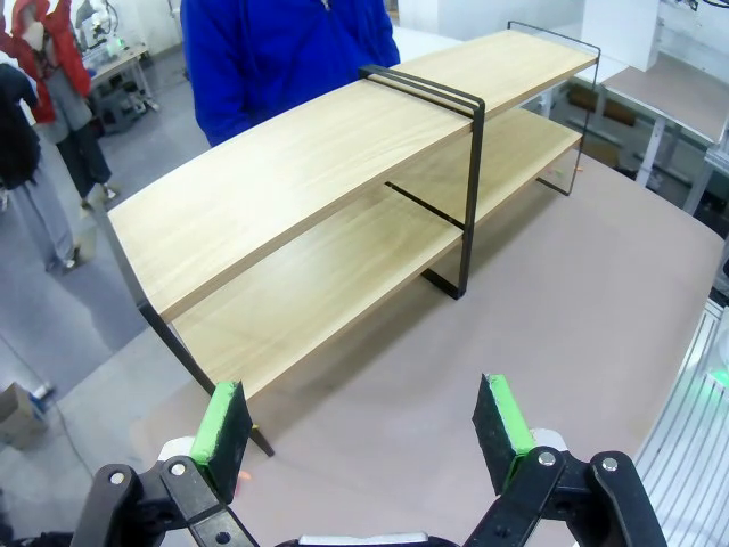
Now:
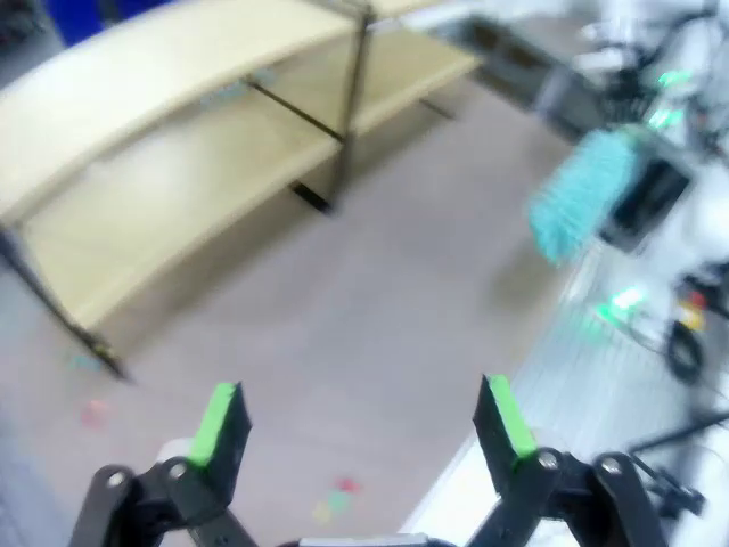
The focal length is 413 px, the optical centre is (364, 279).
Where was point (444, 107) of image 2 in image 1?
[558, 183]
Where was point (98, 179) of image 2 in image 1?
[239, 270]
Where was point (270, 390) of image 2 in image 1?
[402, 467]
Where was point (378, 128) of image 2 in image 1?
[498, 210]
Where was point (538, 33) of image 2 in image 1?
[635, 90]
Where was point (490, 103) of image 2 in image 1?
[600, 173]
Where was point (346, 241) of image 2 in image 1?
[475, 325]
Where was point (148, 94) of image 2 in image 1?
[292, 203]
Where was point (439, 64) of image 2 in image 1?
[549, 143]
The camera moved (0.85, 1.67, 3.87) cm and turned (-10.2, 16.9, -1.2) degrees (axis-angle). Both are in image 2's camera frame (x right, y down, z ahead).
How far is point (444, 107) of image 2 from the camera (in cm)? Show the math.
Same point in image 1: (558, 183)
Lens distortion: too large to triangulate
Depth ≈ 88.9 cm
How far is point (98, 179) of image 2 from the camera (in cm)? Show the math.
Same point in image 1: (239, 270)
Lens distortion: too large to triangulate
Depth ≈ 45.4 cm
